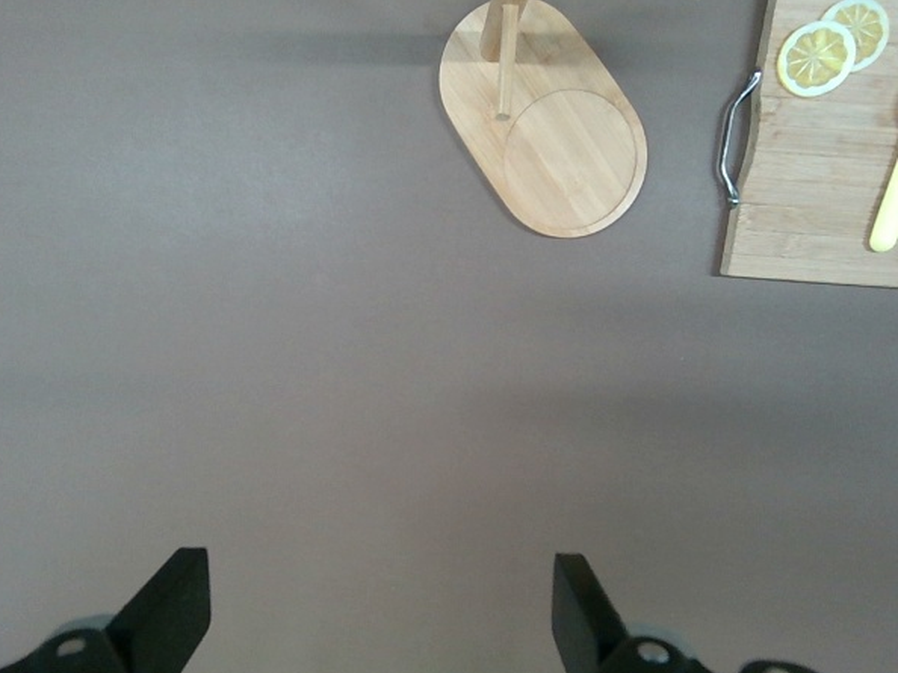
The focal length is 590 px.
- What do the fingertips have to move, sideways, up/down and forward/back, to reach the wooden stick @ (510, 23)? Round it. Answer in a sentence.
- I'd say 0.07 meters to the right, 0.26 meters up and 0.24 meters forward.
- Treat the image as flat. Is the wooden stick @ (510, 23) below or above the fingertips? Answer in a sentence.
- The wooden stick @ (510, 23) appears above the fingertips in the image.
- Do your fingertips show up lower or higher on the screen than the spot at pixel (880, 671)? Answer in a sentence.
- The fingertips are higher in the photo.
